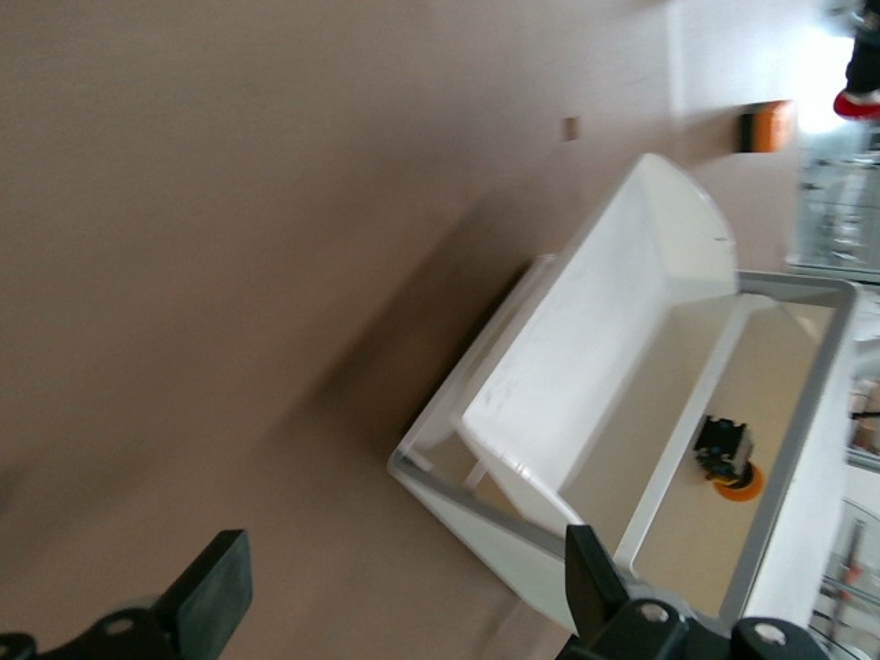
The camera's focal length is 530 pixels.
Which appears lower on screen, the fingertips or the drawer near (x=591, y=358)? the fingertips
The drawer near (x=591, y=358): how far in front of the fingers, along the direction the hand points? 10.1 inches
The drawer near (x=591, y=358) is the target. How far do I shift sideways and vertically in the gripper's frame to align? right: 4.9 inches, then up: 0.9 inches
